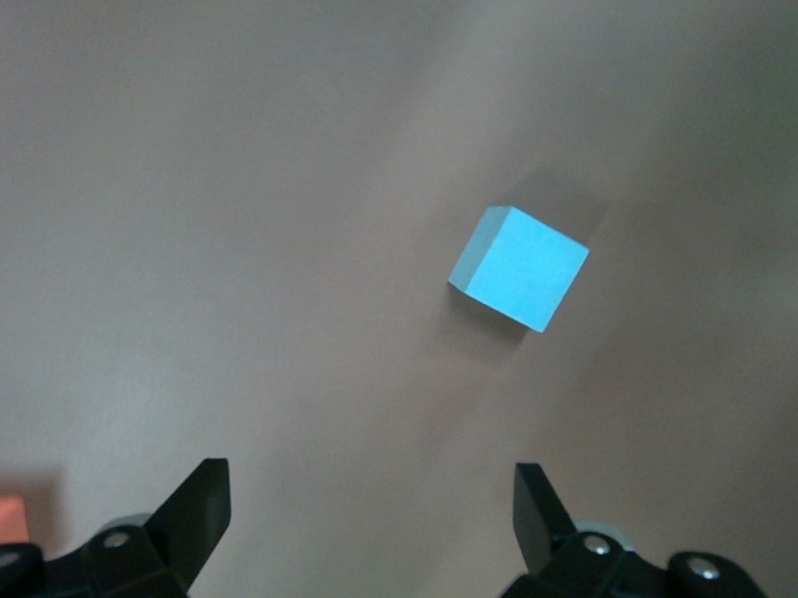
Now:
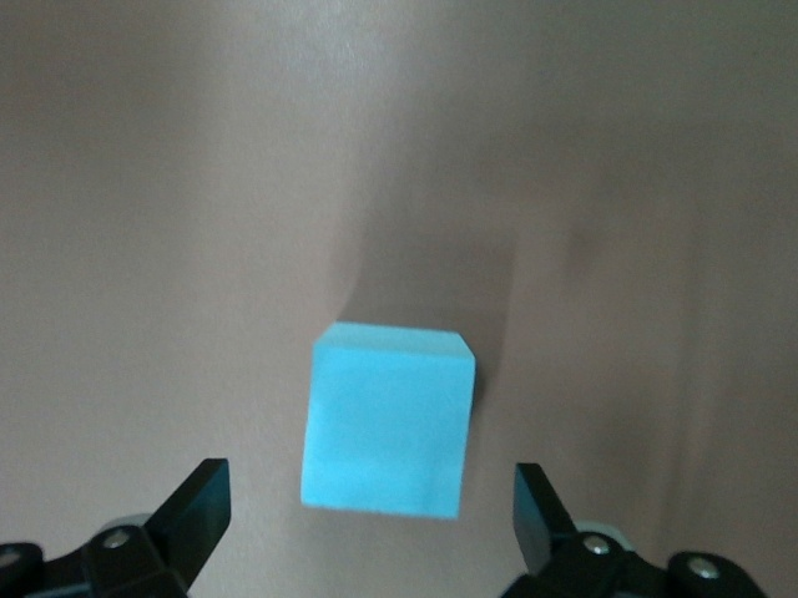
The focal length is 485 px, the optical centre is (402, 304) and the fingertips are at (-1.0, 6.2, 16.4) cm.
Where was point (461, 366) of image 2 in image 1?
[581, 251]
